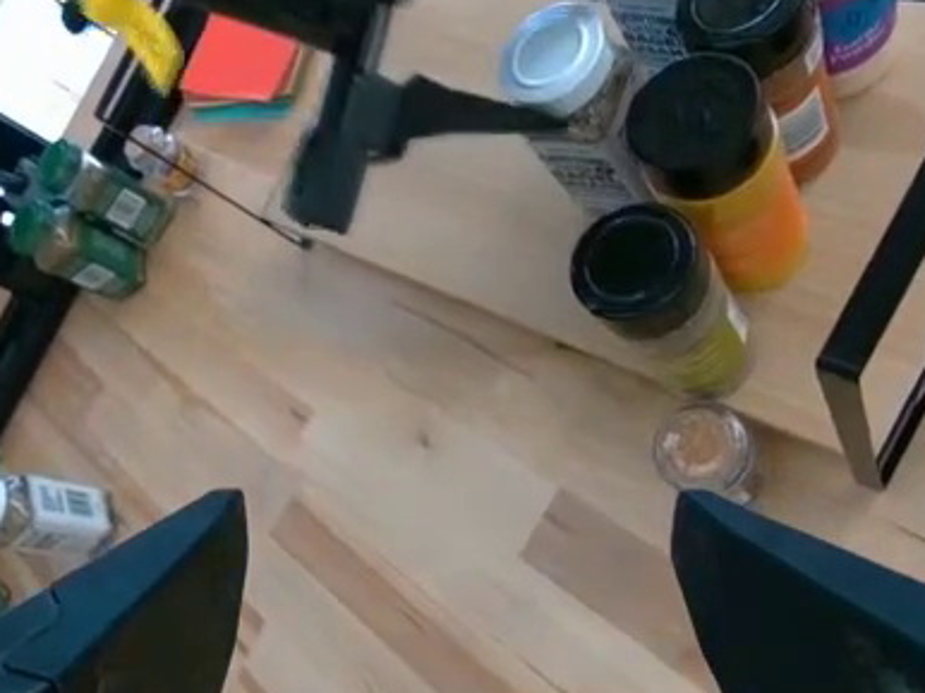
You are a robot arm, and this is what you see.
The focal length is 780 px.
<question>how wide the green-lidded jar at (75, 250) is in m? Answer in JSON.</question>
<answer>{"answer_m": 0.052}</answer>
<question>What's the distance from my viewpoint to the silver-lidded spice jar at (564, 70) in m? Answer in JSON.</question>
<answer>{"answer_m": 0.299}</answer>
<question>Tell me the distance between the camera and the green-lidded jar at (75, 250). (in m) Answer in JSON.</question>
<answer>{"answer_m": 0.633}</answer>
